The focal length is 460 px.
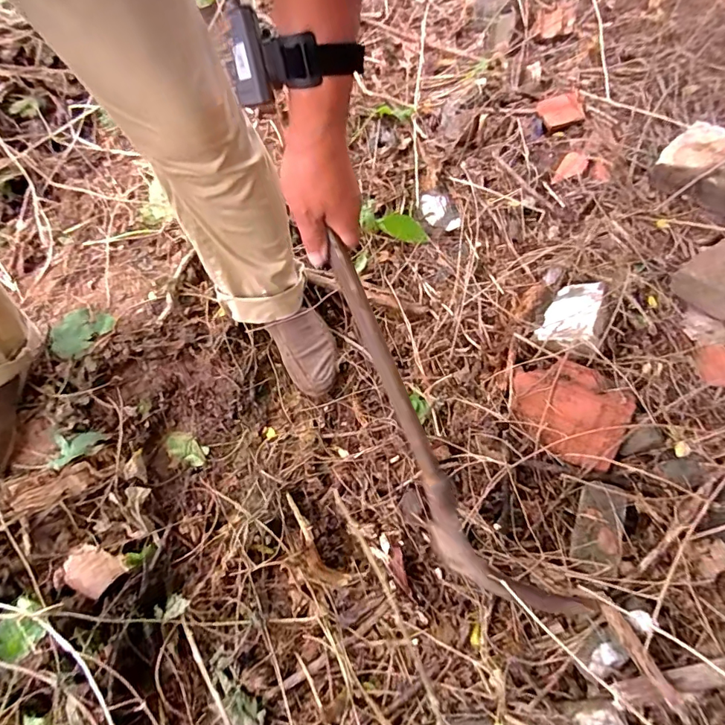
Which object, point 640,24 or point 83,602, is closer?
point 83,602

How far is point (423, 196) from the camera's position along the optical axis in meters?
0.96

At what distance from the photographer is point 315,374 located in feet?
2.61

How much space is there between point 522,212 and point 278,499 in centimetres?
69.7

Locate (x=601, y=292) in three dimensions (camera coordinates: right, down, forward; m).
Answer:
(0.378, -0.110, 0.732)

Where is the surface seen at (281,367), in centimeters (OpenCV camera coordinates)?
(-14.6, 0.9, 83.2)

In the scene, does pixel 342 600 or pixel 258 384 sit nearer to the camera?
pixel 342 600

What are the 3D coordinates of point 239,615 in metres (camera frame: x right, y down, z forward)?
(-0.174, 0.359, 0.654)

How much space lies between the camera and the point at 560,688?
1.886 ft

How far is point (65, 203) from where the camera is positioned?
94.0cm

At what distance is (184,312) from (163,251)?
0.421 ft

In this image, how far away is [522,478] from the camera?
2.280ft

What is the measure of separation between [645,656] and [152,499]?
0.67 m

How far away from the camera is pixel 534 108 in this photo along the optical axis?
995 mm

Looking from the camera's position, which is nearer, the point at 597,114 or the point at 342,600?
the point at 342,600

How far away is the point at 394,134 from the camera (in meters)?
1.04

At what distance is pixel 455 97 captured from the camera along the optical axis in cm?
106.0

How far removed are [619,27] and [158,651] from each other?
4.833 feet

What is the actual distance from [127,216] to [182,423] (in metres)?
0.44

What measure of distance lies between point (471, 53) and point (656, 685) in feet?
4.21

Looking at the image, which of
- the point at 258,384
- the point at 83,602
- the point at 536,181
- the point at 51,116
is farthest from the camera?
the point at 51,116

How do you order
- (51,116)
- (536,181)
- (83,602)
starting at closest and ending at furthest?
(83,602) → (536,181) → (51,116)

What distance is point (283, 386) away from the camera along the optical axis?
2.656 feet
